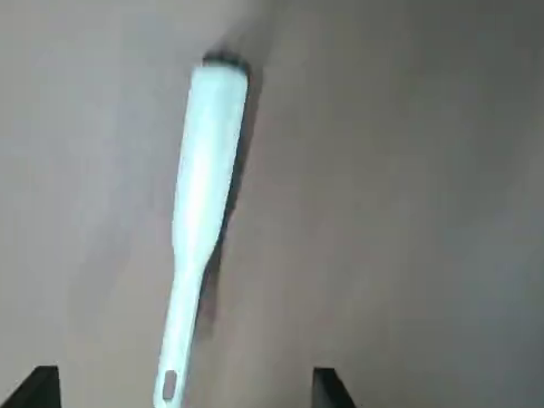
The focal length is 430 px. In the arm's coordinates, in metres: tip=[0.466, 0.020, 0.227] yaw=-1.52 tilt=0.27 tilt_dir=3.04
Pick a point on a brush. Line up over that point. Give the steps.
Brush: at (204, 183)
Spot straight below the gripper: (214, 206)
Error right in the image: about -0.006 m
Error up in the image: about 0.018 m
Image right, in the arm's axes = (cos(yaw), sin(yaw)) = (cos(-1.52), sin(-1.52)) = (0.051, -0.999)
Image up, in the arm's axes = (-sin(yaw), cos(yaw)) = (0.999, 0.051)
Move = error right * image right + error up * image up = -0.006 * (0.051, -0.999) + 0.018 * (0.999, 0.051) = (0.018, 0.007) m
Target = tip + move = (0.466, 0.020) + (0.018, 0.007) = (0.484, 0.027) m
Length of the move = sqrt(0.018^2 + 0.007^2) = 0.019 m
Lined up to begin with (within 0.02 m)? 0.019 < 0.02, so yes
